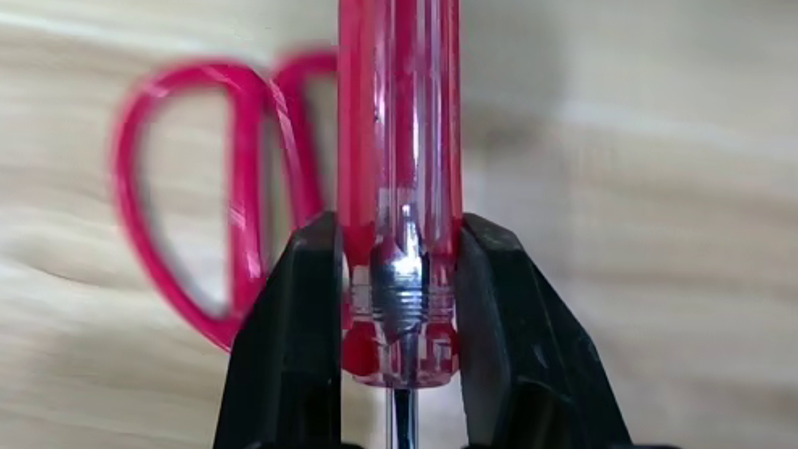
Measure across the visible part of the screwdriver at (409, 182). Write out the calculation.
True span ≈ 2.4 cm
Opposite edges: (338, 182), (461, 182)
Apparent span = 461 - 338 = 123 px
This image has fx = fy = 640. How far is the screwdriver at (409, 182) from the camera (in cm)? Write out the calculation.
Distance = focal length · true span / apparent span = 640 · 2.4 / 123 = 12.5 cm
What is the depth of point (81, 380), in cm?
16.6
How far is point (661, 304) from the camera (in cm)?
19.5
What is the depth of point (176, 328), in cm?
17.3
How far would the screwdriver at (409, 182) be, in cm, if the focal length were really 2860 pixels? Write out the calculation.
Distance = focal length · true span / apparent span = 2860 · 2.4 / 123 = 55.8 cm
